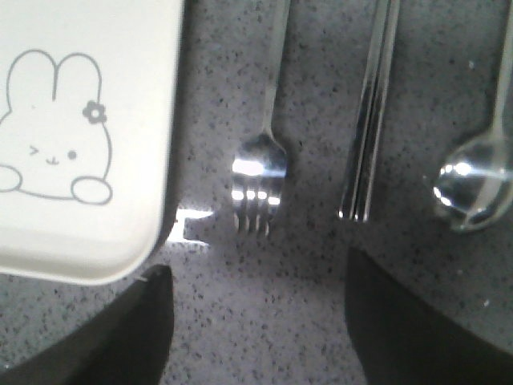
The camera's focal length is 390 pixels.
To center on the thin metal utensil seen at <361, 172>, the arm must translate right.
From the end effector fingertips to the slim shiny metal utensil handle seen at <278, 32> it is 12.8 centimetres.
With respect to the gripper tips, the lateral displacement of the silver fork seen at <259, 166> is 0.1 centimetres to the left.
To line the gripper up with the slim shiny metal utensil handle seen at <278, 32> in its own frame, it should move 0.8 centimetres to the right and 7.2 centimetres up.
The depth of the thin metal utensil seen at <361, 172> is 19.1 centimetres.
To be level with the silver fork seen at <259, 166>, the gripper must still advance 8.5 centimetres.
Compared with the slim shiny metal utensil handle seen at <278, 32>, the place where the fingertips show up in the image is lower.
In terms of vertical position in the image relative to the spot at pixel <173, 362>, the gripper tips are further up.
